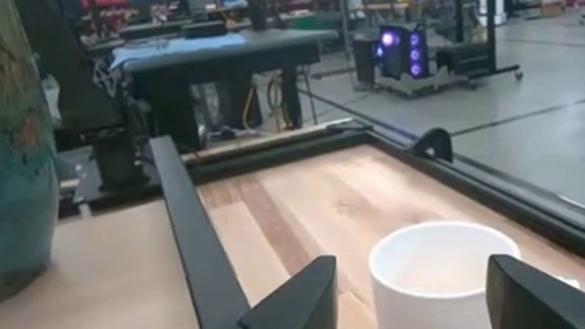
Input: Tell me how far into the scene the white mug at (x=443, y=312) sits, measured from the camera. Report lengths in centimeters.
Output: Roughly 25.8cm
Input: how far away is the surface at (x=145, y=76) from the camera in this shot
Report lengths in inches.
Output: Roughly 46.7in
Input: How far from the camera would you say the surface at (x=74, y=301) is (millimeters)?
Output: Roughly 200mm
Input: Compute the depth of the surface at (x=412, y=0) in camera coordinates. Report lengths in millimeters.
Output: Roughly 4800mm
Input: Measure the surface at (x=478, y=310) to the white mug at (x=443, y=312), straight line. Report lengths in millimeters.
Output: Roughly 19mm
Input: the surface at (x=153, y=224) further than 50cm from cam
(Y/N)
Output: N
